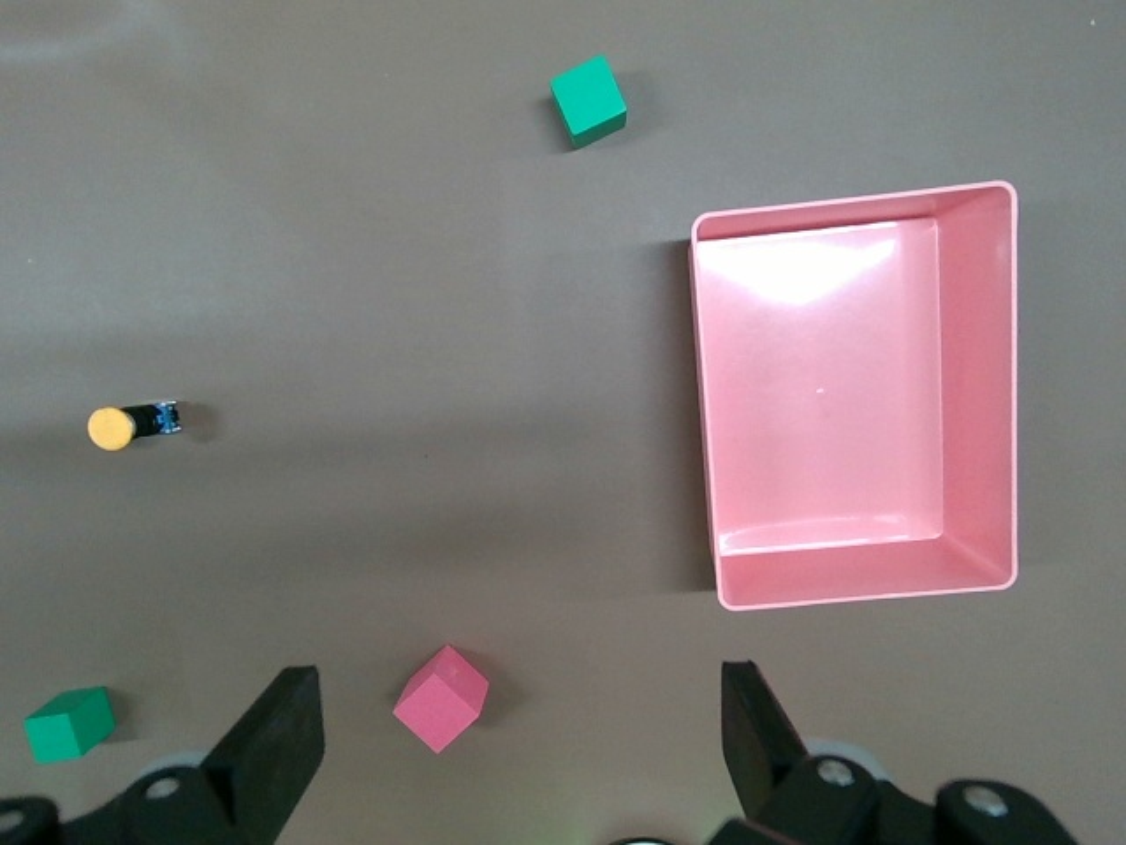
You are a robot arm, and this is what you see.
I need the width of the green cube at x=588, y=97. Somewhere near 5.0 cm.
